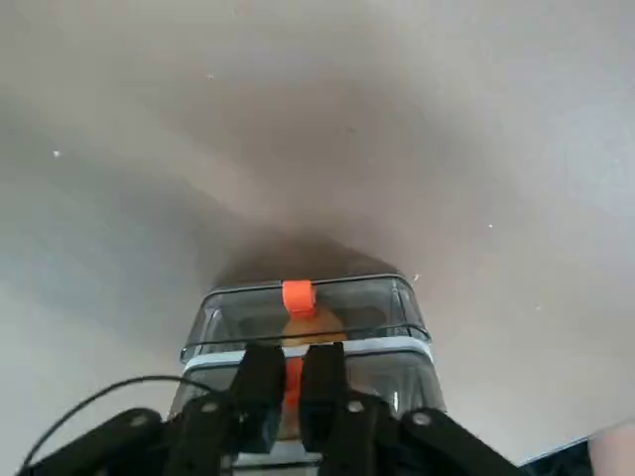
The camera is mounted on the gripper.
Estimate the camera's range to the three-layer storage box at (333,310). Approx. 20.7 cm.
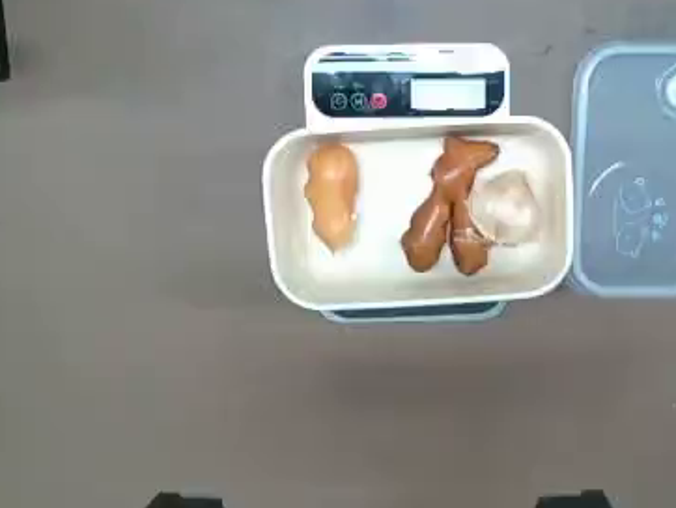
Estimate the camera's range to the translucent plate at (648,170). Approx. 53.2 cm.
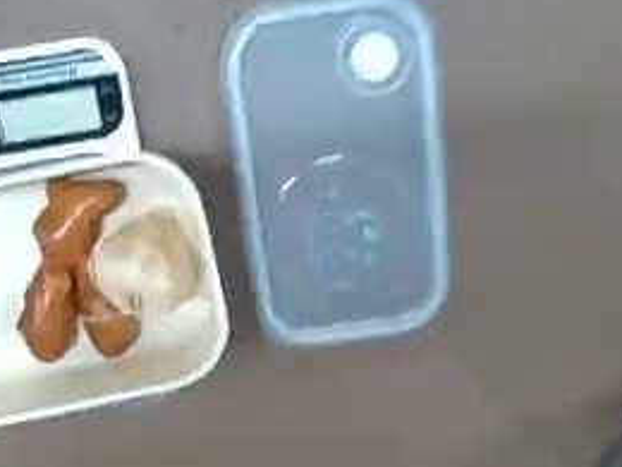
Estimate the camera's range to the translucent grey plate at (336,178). Approx. 53.9 cm.
